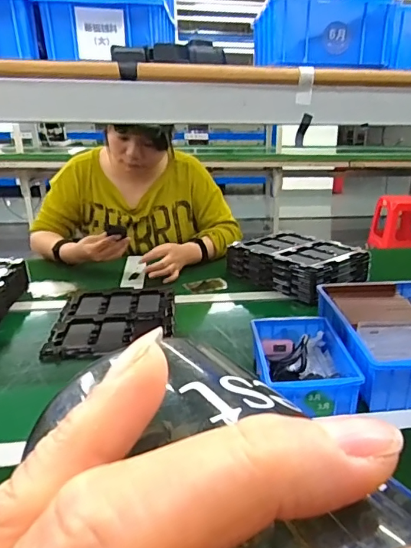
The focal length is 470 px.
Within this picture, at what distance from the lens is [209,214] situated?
139.7cm

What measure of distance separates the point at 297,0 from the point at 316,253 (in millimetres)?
731

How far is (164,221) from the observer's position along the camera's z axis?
1.37 m

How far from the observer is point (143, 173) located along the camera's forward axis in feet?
4.25

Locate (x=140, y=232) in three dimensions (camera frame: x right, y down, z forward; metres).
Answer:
(-0.181, -0.117, 1.368)

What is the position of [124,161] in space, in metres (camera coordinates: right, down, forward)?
(-0.202, -0.284, 1.225)

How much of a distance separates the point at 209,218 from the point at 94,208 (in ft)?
1.06

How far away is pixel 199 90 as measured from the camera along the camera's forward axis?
1.575 ft

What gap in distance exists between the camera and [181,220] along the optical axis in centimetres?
138.0

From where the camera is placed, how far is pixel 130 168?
1257 millimetres

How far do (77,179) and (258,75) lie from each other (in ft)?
3.06

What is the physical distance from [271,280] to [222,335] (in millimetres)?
266

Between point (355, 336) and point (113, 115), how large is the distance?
45.4 cm

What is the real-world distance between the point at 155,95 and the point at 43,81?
0.356 feet

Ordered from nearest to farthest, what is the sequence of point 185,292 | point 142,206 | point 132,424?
point 132,424
point 185,292
point 142,206

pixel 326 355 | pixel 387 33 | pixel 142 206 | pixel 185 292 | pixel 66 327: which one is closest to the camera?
pixel 387 33

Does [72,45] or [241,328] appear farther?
[241,328]

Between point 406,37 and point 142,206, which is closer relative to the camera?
point 406,37

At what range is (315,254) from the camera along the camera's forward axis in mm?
1125

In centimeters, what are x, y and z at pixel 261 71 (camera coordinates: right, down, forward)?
(5.7, -20.3, 47.2)

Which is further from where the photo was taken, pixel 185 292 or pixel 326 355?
pixel 185 292

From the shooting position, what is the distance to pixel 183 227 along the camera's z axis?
1388mm

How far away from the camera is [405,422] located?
0.62 m
